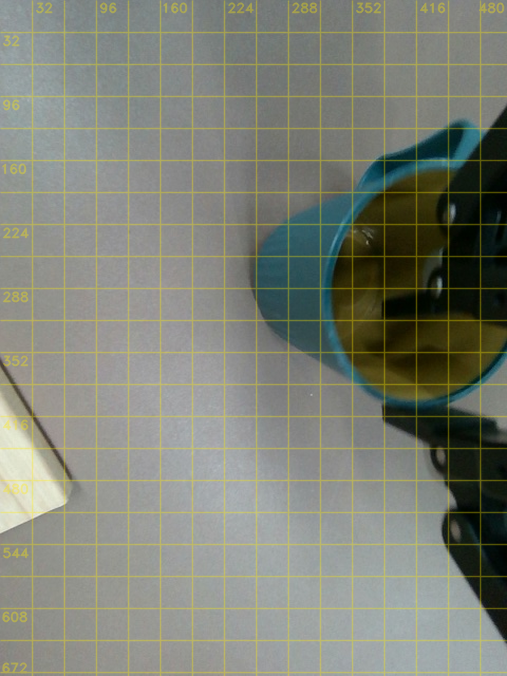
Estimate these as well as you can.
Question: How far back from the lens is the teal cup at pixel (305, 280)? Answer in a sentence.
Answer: The camera is 14.3 cm from the teal cup at pixel (305, 280).

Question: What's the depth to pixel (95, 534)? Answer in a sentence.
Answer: Pixel (95, 534) sits about 23.6 cm away.

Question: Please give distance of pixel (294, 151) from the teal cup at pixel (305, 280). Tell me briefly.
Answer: Best guess: 9.9 cm.

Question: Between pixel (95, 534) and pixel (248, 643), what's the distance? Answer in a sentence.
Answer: They're about 14.4 cm apart.

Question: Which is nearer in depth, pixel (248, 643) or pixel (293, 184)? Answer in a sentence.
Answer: Pixel (293, 184) is closest.

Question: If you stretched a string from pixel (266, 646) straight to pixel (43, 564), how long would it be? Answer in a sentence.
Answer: They're about 16.9 cm apart.

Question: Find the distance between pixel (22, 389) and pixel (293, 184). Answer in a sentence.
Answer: It's about 17.3 cm.

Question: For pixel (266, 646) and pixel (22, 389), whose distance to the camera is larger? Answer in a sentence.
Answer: Pixel (266, 646), it's more distant.

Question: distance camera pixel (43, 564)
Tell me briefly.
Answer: 23.3 cm, roughly.

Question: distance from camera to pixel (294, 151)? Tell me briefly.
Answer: 20.8 cm from the camera.

